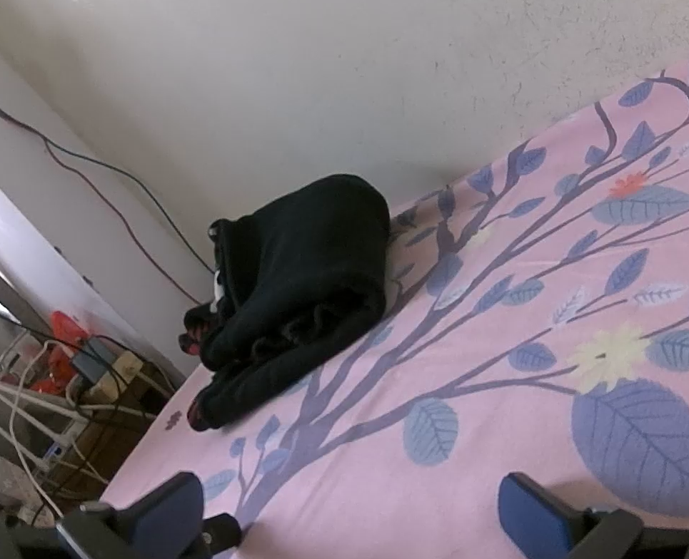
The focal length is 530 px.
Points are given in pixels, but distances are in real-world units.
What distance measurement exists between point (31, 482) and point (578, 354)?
617mm

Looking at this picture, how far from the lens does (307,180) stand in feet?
1.80

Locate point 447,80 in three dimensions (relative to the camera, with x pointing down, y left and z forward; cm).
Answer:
(-16.1, -8.0, 39.5)

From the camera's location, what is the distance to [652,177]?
25.0 cm

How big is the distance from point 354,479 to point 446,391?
5.9 cm

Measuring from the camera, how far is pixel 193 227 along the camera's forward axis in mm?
712

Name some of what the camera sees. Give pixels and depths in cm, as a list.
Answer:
- garment [296, 291]: 35.6 cm

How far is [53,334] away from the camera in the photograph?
0.84m

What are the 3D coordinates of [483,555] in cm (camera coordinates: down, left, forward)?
(8.6, -4.4, 14.5)

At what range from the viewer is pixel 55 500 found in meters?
0.53

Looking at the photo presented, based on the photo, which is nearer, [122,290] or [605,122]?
[605,122]

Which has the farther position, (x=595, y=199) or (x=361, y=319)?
(x=361, y=319)

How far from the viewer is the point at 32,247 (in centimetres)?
69.2

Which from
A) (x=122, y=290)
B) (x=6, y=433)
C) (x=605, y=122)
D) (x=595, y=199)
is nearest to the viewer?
(x=595, y=199)

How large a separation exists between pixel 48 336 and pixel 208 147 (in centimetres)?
50.2

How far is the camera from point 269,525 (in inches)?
9.47

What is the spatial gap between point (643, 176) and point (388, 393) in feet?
0.62

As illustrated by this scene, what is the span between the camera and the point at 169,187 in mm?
677
